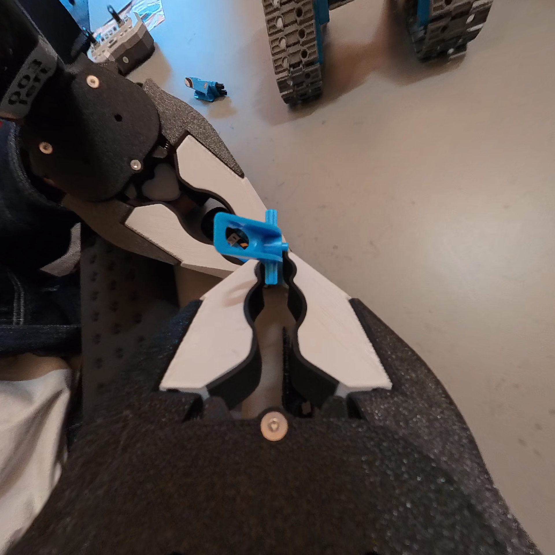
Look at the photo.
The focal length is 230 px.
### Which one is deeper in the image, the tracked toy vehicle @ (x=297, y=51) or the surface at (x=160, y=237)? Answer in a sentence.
The tracked toy vehicle @ (x=297, y=51) lies farther out.

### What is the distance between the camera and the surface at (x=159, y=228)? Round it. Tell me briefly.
Somewhere near 15 centimeters.

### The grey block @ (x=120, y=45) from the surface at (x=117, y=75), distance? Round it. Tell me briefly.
About 35 centimeters.

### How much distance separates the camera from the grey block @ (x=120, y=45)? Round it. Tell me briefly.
Somewhere near 34 centimeters.

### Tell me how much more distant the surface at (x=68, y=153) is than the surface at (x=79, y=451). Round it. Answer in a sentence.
My estimate is 8 centimeters.

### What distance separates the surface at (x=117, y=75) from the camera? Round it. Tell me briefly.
Roughly 13 centimeters from the viewpoint.

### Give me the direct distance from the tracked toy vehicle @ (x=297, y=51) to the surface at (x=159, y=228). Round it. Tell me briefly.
Around 18 centimeters.

